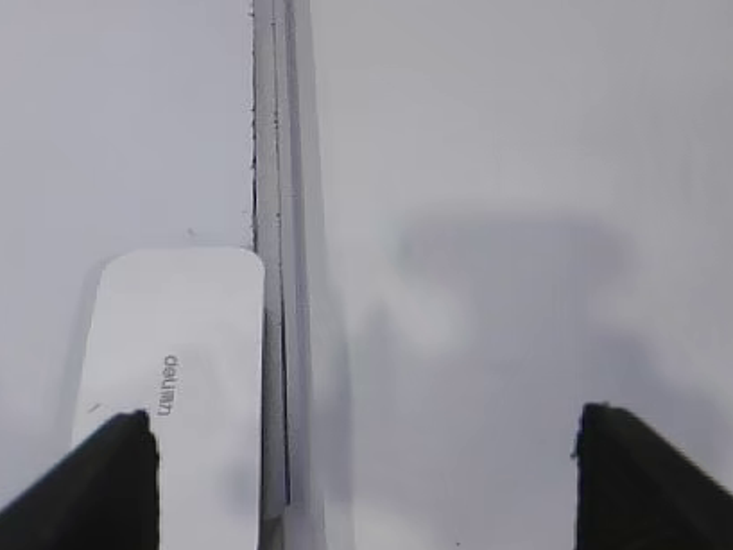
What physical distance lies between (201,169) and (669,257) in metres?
0.210

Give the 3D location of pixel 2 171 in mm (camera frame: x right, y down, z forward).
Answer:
(-164, -47, 400)

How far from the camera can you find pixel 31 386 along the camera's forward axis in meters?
0.335

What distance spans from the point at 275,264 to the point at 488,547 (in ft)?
0.468

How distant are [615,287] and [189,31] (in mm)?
250

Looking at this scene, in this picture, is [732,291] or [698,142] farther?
[698,142]

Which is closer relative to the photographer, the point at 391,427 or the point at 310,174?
the point at 391,427

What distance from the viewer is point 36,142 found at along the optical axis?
411 mm

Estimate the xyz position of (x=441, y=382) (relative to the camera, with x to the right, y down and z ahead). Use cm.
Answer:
(3.0, 4.2, 34.4)

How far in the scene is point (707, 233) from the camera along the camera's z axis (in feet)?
1.271

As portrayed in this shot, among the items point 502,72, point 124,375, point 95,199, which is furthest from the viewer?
point 502,72

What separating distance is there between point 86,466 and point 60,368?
0.836 feet

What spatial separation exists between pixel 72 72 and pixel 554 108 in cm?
23.9

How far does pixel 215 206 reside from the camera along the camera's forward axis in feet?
1.268

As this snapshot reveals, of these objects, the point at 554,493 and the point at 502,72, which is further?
the point at 502,72

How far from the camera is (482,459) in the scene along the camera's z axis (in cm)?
32.5

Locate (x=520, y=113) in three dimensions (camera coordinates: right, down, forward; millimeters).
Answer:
(76, -79, 431)

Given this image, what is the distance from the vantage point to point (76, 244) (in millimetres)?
375

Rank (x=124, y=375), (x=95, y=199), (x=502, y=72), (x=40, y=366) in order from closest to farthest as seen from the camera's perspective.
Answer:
(x=124, y=375)
(x=40, y=366)
(x=95, y=199)
(x=502, y=72)

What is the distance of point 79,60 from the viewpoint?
44.4 centimetres

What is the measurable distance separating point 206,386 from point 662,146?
251mm

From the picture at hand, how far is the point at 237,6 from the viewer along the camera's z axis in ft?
1.537

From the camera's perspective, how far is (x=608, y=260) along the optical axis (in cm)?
37.9
